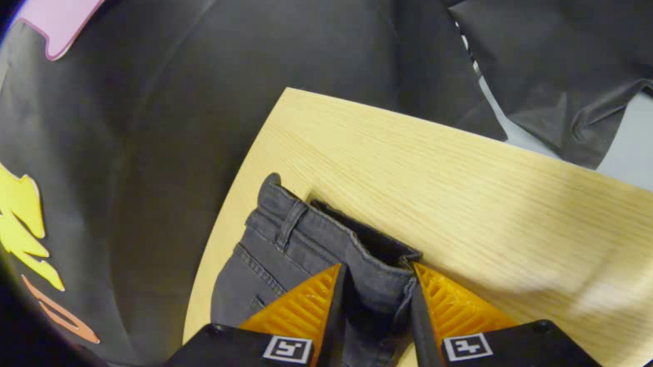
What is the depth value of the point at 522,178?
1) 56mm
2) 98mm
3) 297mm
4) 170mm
2) 98mm
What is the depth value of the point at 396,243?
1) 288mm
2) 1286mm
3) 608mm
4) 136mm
4) 136mm
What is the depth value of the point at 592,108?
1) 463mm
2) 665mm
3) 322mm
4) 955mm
1) 463mm
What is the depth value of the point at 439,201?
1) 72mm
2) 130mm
2) 130mm
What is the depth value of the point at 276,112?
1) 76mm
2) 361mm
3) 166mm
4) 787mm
2) 361mm
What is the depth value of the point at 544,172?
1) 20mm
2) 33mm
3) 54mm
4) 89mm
4) 89mm
